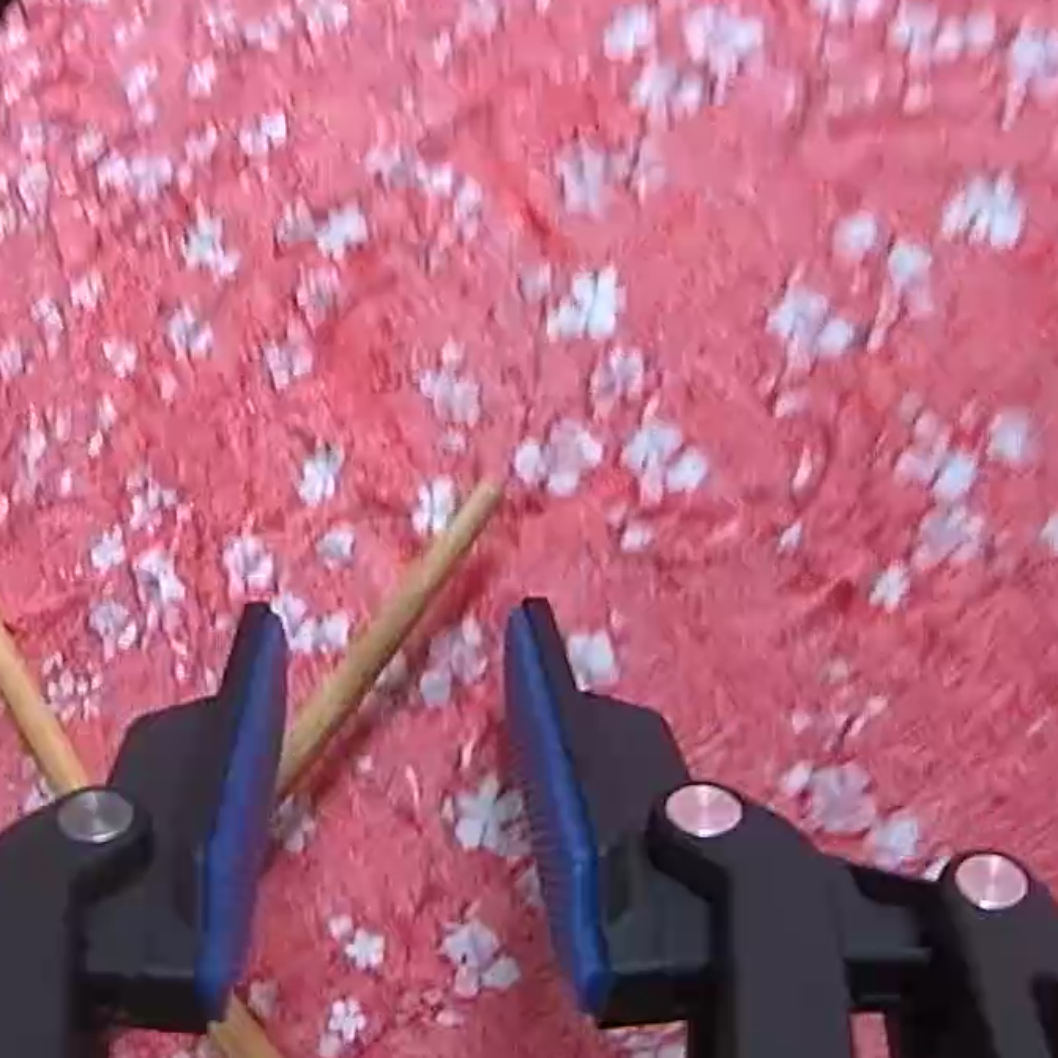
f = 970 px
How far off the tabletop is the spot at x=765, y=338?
about 0.0 in
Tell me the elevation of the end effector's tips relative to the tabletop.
about 0.6 in
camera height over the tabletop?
about 5.1 in
